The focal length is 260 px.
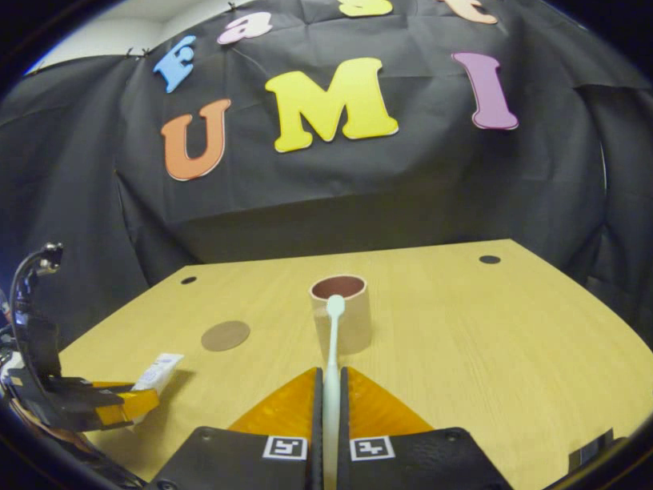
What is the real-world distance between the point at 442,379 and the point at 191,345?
0.403 meters

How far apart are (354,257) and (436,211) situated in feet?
0.887

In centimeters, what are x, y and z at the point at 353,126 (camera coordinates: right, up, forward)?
(7.1, 36.9, 63.0)

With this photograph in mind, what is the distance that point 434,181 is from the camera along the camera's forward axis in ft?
2.026

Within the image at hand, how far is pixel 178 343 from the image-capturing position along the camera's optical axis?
1.253 ft

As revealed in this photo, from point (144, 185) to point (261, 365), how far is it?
909 mm

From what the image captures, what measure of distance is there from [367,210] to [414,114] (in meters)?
0.338

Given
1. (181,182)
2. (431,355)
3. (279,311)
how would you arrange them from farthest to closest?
(181,182)
(279,311)
(431,355)

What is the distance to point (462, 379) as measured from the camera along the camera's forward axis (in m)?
0.227

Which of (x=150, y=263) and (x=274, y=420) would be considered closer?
(x=274, y=420)

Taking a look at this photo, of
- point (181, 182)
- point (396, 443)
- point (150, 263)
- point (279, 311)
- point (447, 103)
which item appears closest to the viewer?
point (396, 443)

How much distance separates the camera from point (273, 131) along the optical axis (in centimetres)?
68.4

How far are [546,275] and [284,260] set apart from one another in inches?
27.37

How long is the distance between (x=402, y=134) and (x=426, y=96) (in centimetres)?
15.8

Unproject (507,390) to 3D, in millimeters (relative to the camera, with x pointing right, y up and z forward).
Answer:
(205, -182, 186)

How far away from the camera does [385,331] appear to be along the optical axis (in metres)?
0.357

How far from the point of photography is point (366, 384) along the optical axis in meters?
0.110

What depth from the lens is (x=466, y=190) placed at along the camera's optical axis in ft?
1.986

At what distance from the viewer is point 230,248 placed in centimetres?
80.7

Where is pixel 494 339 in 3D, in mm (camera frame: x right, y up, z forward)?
(235, -146, 275)

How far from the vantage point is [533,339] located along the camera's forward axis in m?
0.246

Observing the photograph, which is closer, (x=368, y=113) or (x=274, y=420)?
(x=274, y=420)

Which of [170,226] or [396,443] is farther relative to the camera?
[170,226]
